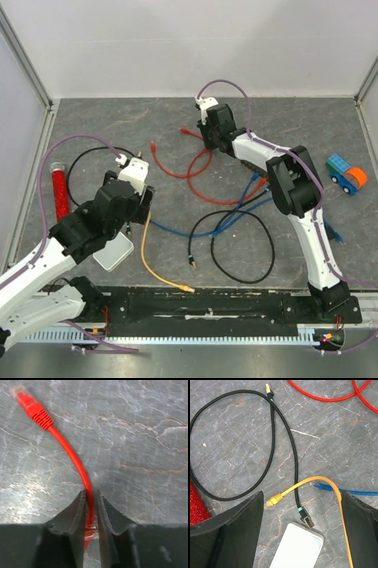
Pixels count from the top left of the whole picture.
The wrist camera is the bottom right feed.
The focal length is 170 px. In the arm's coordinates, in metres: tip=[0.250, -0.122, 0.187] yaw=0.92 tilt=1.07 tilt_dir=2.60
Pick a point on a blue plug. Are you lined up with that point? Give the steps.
Blue plug: at (320, 486)
Spot straight below the gripper: (322, 500)
Gap right in the picture ≈ -0.001 m
Gap up in the picture ≈ 0.026 m
Picture right, in the arm's axes = (cos(yaw), sin(yaw)) = (cos(0.92), sin(0.92)) = (0.606, 0.796)
Picture up, in the arm's axes = (-sin(yaw), cos(yaw)) = (-0.796, 0.606)
Move = gap right × picture right + gap up × picture up = -0.001 × (0.606, 0.796) + 0.026 × (-0.796, 0.606) = (-0.021, 0.015) m
Goal = tip + move = (0.250, -0.122) + (-0.021, 0.015) = (0.229, -0.107) m
Distance to move = √((-0.021)² + 0.015²) = 0.026 m
Lined up (within 0.02 m)? 0.026 ≥ 0.02, so no
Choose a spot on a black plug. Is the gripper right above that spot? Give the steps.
Black plug: at (305, 519)
Spot straight below the gripper: (322, 500)
Gap right in the picture ≈ -0.030 m
Gap up in the picture ≈ -0.034 m
Picture right, in the arm's axes = (cos(yaw), sin(yaw)) = (cos(0.92), sin(0.92)) = (0.606, 0.796)
Picture up, in the arm's axes = (-sin(yaw), cos(yaw)) = (-0.796, 0.606)
Move = gap right × picture right + gap up × picture up = -0.030 × (0.606, 0.796) + (-0.034) × (-0.796, 0.606) = (0.009, -0.044) m
Goal = tip + move = (0.250, -0.122) + (0.009, -0.044) = (0.259, -0.166) m
Distance to move = √(0.009² + (-0.044)²) = 0.045 m
Lined up (within 0.02 m)? 0.045 ≥ 0.02, so no
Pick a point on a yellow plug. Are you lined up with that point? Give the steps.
Yellow plug: at (274, 499)
Spot straight below the gripper: (322, 500)
Gap right in the picture ≈ -0.092 m
Gap up in the picture ≈ 0.003 m
Picture right, in the arm's axes = (cos(yaw), sin(yaw)) = (cos(0.92), sin(0.92)) = (0.606, 0.796)
Picture up, in the arm's axes = (-sin(yaw), cos(yaw)) = (-0.796, 0.606)
Move = gap right × picture right + gap up × picture up = -0.092 × (0.606, 0.796) + 0.003 × (-0.796, 0.606) = (-0.058, -0.071) m
Goal = tip + move = (0.250, -0.122) + (-0.058, -0.071) = (0.192, -0.193) m
Distance to move = √((-0.058)² + (-0.071)²) = 0.092 m
Lined up (within 0.02 m)? 0.092 ≥ 0.02, so no
